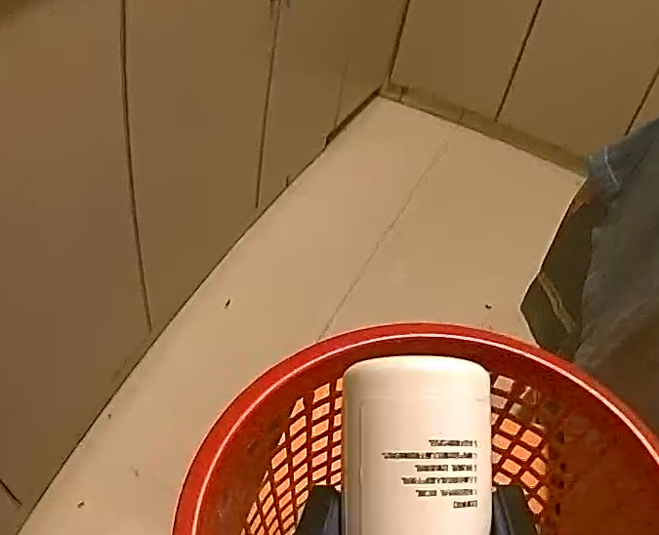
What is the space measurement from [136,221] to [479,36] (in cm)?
117.5

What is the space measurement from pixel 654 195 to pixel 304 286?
88.2 centimetres

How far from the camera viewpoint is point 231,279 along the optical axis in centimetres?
125.1

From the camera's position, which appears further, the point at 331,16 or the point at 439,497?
the point at 331,16

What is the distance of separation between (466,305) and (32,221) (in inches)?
36.35

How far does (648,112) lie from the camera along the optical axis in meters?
1.502

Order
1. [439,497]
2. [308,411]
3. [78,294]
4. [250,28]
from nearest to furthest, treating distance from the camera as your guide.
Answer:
[439,497] → [308,411] → [78,294] → [250,28]

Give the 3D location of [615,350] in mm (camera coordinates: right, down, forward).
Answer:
(197, 55, 382)

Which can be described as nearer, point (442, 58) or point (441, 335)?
point (441, 335)

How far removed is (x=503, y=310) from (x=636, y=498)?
3.592 feet

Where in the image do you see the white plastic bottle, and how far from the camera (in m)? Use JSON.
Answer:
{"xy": [417, 500], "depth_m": 0.101}

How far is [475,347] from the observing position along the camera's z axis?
0.262 m

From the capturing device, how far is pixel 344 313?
4.034ft

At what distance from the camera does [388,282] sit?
130.6 cm

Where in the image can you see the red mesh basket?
[602, 461]

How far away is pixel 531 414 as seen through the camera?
268 millimetres

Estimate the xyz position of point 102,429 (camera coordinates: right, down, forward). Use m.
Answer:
(-0.405, 0.267, 0.977)

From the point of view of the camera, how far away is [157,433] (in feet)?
3.241

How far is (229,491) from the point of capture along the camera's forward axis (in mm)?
218
